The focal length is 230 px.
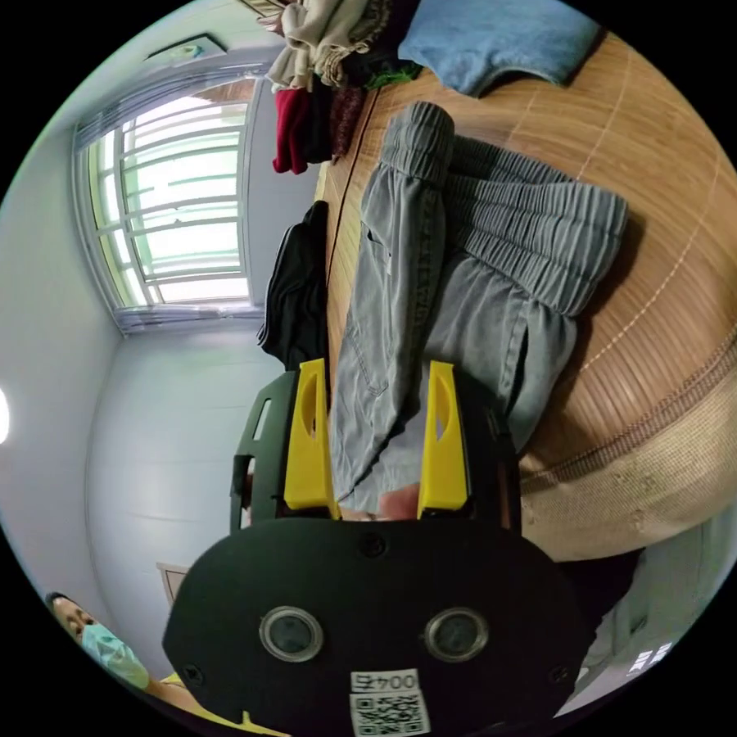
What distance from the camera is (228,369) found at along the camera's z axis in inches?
80.11

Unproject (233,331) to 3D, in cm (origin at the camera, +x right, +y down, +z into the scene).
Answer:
(-154.6, -42.8, 232.4)

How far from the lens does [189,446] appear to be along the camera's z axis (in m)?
1.471

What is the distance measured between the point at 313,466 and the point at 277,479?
0.50 inches

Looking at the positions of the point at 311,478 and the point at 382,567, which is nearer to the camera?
the point at 382,567

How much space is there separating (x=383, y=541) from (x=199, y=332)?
2903 mm

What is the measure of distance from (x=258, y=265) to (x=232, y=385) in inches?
46.20

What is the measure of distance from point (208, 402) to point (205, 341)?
2.537 ft

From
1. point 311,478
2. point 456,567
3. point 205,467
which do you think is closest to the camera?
point 456,567

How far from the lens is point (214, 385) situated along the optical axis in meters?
1.887

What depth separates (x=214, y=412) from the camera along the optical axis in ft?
5.705

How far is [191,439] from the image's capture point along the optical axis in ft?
4.973

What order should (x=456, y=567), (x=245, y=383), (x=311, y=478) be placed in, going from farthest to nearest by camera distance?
(x=245, y=383)
(x=311, y=478)
(x=456, y=567)

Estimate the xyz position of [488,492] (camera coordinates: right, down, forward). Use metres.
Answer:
(0.037, 0.039, 0.059)

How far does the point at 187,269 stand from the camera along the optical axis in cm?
187.0

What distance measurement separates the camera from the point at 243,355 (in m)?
2.181

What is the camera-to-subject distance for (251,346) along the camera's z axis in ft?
7.413

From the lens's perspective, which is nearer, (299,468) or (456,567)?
(456,567)

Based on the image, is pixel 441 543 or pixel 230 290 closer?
pixel 441 543

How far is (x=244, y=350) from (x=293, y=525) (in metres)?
2.555

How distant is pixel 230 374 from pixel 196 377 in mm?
356

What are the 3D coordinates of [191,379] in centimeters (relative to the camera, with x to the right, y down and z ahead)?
(-173.8, 10.2, 182.9)

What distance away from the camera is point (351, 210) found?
0.437m
